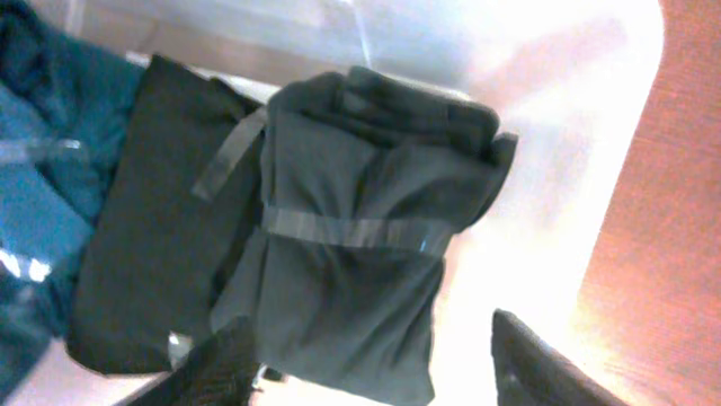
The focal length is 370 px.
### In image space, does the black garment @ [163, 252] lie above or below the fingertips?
The black garment @ [163, 252] appears above the fingertips in the image.

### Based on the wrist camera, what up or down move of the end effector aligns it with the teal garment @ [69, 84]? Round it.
I'd say 0.05 m up.

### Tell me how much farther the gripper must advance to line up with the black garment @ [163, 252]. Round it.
0.10 m.

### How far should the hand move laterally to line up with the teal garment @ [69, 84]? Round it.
It comes to 0.15 m left.

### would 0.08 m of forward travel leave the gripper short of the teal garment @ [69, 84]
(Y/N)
Y

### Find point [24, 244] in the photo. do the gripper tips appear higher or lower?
In the photo, the gripper tips appear lower than point [24, 244].

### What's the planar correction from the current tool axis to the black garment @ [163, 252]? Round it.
It's 0.11 m left and 0.04 m down in the gripper's frame.

